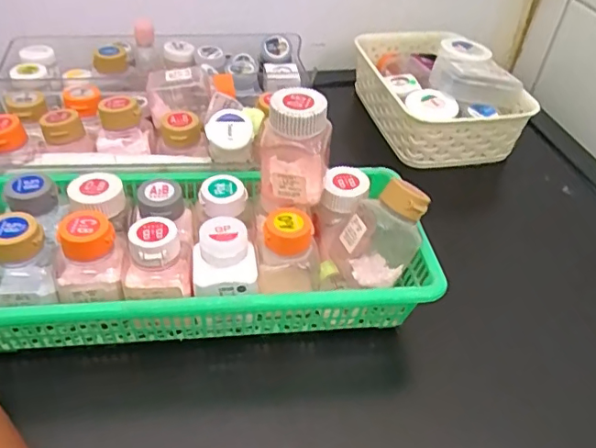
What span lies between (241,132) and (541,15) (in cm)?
49.3

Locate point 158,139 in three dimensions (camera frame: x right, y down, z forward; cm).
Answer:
(-11.6, -7.0, 43.7)

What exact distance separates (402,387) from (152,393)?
180 mm

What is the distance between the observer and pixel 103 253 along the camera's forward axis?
324 mm

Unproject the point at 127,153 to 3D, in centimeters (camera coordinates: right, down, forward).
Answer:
(-13.1, -5.4, 40.6)

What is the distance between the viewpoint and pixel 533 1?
679 mm

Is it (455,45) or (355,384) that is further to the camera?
(455,45)

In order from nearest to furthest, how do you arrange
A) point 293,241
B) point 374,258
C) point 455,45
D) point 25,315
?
point 25,315
point 293,241
point 374,258
point 455,45

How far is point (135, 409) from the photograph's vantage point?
1.168 feet

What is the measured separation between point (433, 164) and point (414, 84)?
8.8 centimetres

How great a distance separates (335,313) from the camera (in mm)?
346

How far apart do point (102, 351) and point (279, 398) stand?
0.417 feet

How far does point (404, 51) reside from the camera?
636mm

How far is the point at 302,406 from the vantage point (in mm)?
387

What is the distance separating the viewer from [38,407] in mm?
345

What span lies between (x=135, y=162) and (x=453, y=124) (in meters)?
0.29

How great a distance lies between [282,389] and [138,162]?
19.9 centimetres

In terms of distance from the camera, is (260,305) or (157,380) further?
(157,380)

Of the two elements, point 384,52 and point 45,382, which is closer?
point 45,382

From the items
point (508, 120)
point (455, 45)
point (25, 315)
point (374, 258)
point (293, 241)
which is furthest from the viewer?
point (455, 45)

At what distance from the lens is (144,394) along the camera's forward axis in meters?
0.35

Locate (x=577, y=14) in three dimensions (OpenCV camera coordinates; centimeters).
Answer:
(33.9, -25.4, 64.2)

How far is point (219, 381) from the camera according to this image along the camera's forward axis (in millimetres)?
363
